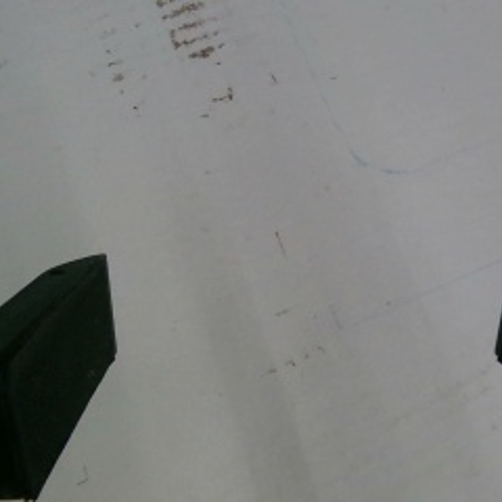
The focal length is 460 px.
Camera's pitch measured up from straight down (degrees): 15
